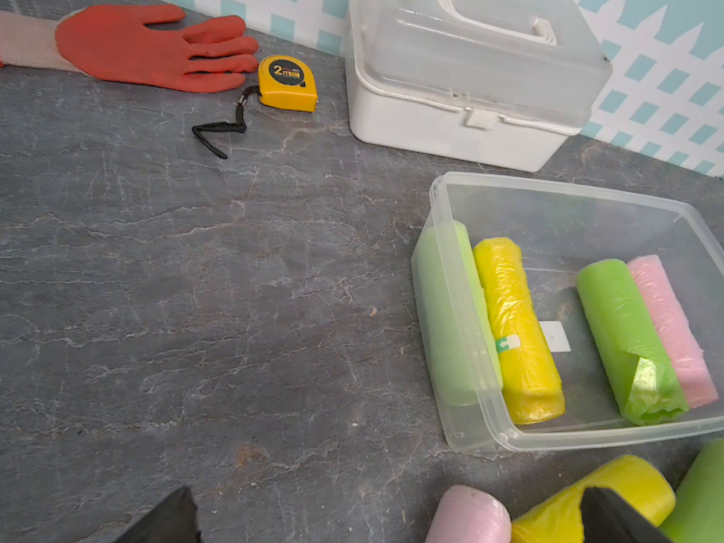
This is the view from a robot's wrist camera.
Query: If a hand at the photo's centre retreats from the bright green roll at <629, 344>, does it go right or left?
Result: Left
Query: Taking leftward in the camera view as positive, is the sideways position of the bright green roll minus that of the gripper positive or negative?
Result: Negative
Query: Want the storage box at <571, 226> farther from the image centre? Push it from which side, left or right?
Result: Left
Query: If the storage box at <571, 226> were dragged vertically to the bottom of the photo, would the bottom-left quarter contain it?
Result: No
